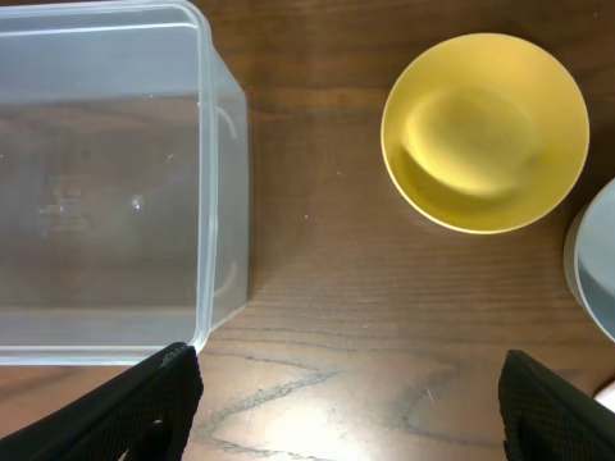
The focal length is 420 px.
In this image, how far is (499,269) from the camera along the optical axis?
27.1cm

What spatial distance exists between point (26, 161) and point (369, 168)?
26.4cm

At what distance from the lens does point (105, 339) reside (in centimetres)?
31.9

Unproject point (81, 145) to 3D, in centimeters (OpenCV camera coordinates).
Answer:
(-17.1, -6.5, 33.0)

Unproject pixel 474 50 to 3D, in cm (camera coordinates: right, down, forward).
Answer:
(10.4, -11.1, 24.7)

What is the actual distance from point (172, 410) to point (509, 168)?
10.20 inches

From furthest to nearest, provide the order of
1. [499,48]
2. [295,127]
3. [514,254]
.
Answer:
[295,127] > [514,254] > [499,48]

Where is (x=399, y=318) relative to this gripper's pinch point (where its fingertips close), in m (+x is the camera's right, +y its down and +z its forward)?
(0.055, 0.026, 0.187)

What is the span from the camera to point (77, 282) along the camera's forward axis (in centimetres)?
32.5

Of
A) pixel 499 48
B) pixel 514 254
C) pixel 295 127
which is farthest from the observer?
pixel 295 127

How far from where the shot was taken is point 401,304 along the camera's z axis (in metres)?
0.282

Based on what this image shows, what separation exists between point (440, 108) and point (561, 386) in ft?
0.800

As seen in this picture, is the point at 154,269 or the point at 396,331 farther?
the point at 154,269

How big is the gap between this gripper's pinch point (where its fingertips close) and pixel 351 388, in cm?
20.6

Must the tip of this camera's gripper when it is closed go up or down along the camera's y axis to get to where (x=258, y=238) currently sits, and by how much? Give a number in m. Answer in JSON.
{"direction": "up", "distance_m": 0.028}

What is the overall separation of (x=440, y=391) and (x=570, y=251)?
12.4 centimetres

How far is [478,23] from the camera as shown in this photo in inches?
11.03

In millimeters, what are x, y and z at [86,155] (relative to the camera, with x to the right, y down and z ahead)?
(-166, -57, 328)

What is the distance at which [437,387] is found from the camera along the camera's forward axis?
0.275m

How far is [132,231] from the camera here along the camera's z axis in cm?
31.9

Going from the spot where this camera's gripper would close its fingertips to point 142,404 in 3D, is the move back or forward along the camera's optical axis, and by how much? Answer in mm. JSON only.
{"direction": "back", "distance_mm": 20}

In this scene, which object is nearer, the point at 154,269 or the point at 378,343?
the point at 378,343

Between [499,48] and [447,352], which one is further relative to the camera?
[447,352]

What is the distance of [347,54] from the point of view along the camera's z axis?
0.972 feet

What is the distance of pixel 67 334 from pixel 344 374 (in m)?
0.209

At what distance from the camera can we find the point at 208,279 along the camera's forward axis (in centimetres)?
21.0

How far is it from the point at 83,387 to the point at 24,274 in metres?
0.097
